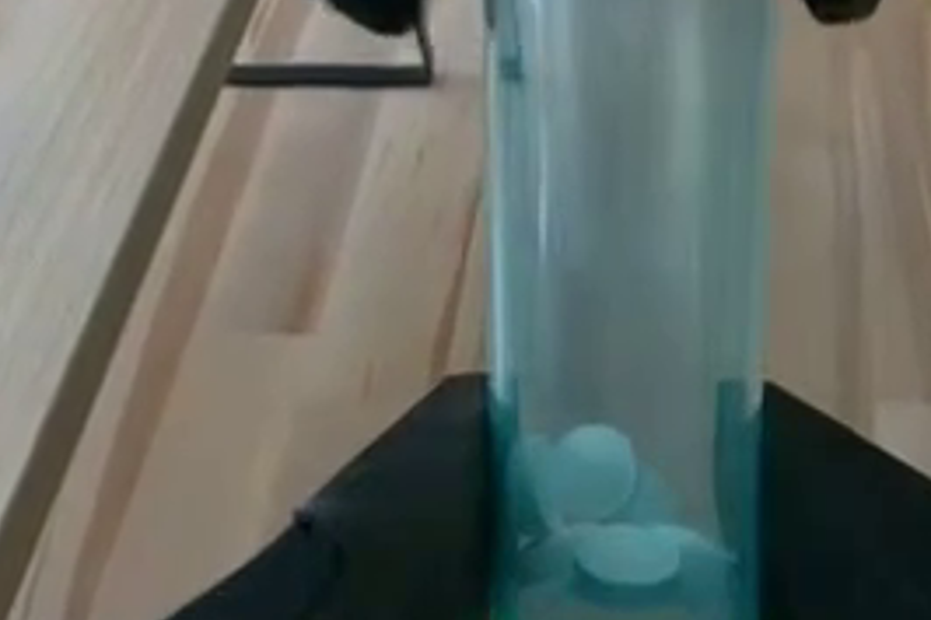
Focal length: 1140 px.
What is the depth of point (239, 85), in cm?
46.0
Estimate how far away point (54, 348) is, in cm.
20.3
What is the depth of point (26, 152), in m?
0.236
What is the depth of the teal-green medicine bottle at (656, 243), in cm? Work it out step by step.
Actual span ≈ 2.2 cm
Edges: (491, 243), (764, 243)
Span in pixels = 764 - 491 = 273 px
Depth = focal length × actual span / span in pixels = 1140 × 2.2 / 273 = 9.2 cm
